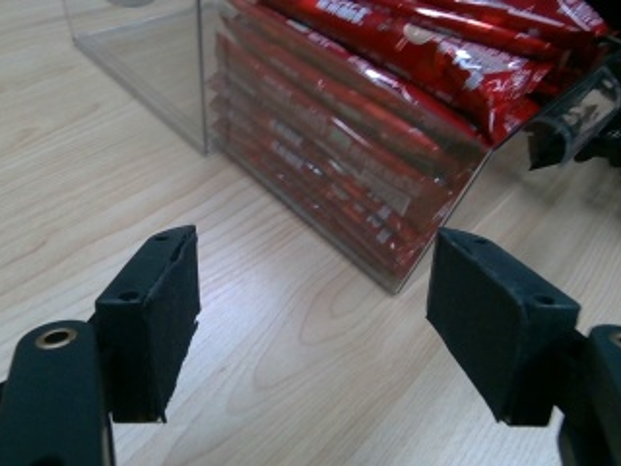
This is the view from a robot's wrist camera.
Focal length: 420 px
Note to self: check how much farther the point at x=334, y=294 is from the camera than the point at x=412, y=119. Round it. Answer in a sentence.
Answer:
The offset in depth of the point at x=334, y=294 relative to the point at x=412, y=119 is 4 centimetres.
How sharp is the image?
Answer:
The image is a little soft and grainy, so fine details such as small print are hard to read.
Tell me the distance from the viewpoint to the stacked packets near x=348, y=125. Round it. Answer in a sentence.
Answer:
In this image, the depth of the stacked packets near x=348, y=125 is roughly 19 centimetres.
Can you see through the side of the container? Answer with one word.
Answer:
Yes
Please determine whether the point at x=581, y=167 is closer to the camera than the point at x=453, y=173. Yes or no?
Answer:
No
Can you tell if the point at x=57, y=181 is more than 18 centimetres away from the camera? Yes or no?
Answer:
Yes
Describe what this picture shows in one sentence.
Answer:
A black two-fingered gripper is held over a light wood-grain surface, facing a clear container filled with shiny red packets.
